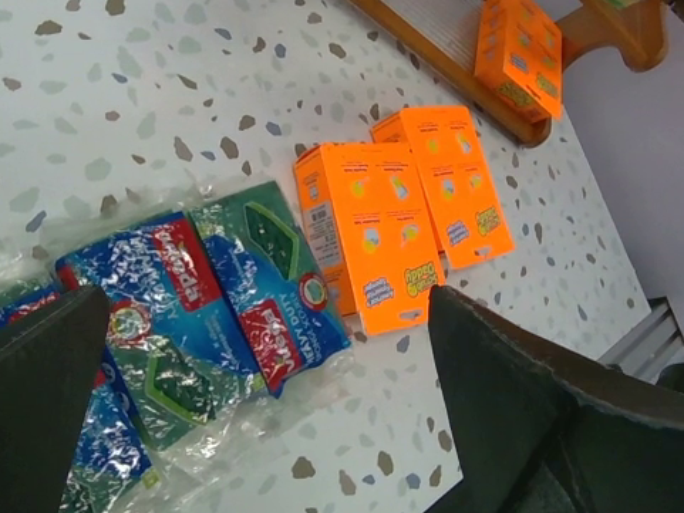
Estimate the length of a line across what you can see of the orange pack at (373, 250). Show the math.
Physical size: about 15.0 cm
Edges: (348, 144), (392, 330)
Size in the image = sqrt((392 - 348)^2 + (330 - 144)^2) = 191 px
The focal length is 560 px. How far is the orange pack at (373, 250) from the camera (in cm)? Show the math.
Distance from the camera = focal length * physical size / size in the image = 560 * 15.0 / 191 = 44.0 cm
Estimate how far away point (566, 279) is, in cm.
65.3
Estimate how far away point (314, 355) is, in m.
0.347
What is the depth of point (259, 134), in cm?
45.8
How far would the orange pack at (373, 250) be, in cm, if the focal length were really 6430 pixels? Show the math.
Distance from the camera = focal length * physical size / size in the image = 6430 * 15.0 / 191 = 505.0 cm
